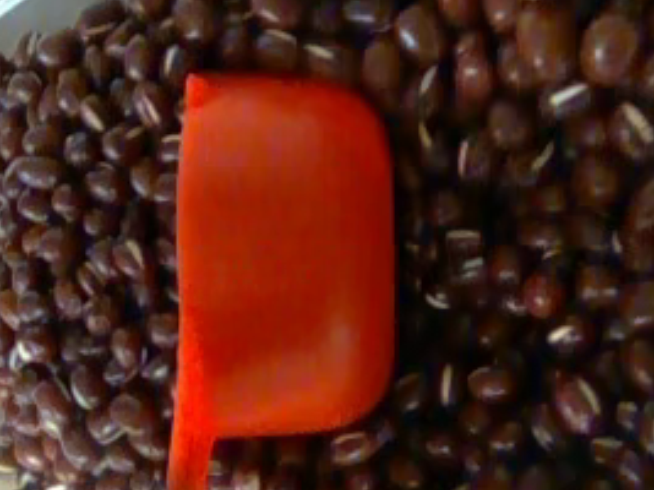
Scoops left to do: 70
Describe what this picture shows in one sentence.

A bright orange-red scoop rests on a pile of shiny, dark reddish-brown beans.

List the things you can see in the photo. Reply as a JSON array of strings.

["scoop", "beans"]

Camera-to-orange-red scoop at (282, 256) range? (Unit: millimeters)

around 100 mm

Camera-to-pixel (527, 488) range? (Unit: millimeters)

around 103 mm

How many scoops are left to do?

There are 70 scoops left to do.

